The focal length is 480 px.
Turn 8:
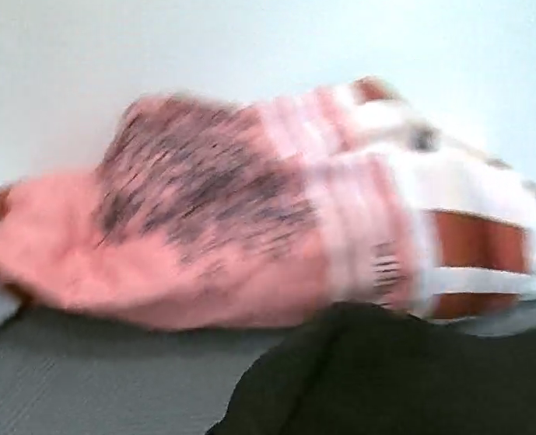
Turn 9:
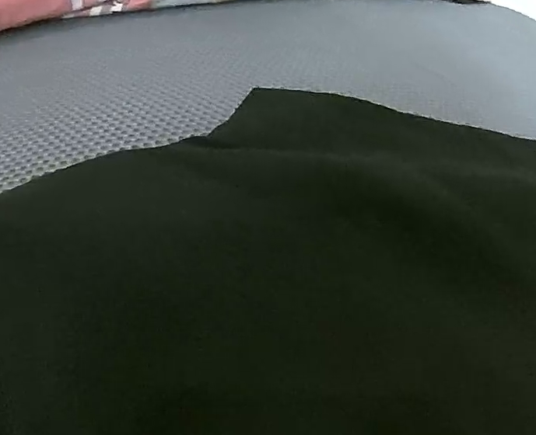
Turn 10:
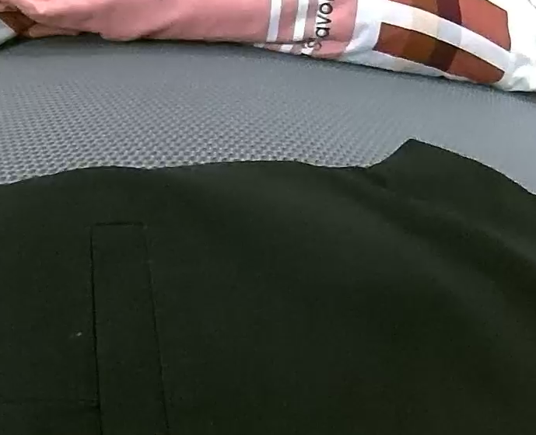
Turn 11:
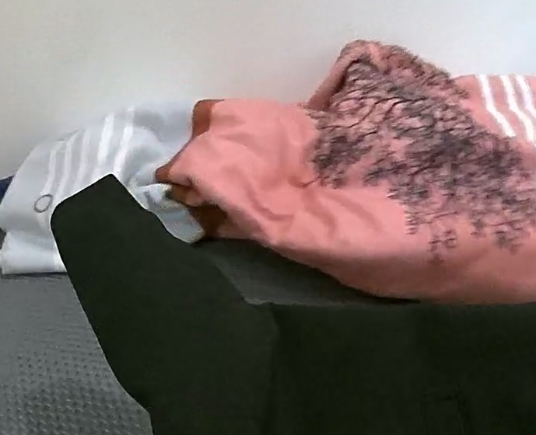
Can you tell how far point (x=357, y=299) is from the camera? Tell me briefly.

Looks like 334 millimetres.

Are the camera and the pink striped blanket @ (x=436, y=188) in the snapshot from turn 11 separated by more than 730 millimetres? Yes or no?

no

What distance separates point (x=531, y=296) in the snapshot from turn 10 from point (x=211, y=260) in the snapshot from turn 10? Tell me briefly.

About 117 millimetres.

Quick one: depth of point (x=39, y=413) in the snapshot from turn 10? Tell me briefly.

102 millimetres.

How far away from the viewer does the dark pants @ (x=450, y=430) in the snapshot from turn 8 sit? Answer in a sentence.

The dark pants @ (x=450, y=430) in the snapshot from turn 8 sits about 199 millimetres away.

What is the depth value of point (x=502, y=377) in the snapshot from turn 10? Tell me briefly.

Estimated at 129 millimetres.

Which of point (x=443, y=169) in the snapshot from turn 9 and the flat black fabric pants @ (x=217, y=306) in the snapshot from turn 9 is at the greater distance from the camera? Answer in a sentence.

Point (x=443, y=169) in the snapshot from turn 9 is further away.

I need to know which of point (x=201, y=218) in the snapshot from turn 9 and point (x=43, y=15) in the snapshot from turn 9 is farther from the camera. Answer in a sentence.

Point (x=43, y=15) in the snapshot from turn 9, it's more distant.

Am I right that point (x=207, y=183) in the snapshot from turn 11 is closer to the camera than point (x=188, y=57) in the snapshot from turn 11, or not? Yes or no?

yes

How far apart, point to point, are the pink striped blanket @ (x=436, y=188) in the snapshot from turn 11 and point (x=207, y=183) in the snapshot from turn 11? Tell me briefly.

About 154 millimetres, straight-line.

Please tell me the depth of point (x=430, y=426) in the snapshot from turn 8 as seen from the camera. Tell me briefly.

Maybe 201 millimetres.

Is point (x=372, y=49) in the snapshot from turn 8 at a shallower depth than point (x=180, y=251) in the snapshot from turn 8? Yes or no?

no

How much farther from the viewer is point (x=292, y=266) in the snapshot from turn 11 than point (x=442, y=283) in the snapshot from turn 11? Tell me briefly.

About 50 millimetres further away.

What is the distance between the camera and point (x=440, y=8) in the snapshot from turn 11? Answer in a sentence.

That's 405 millimetres.

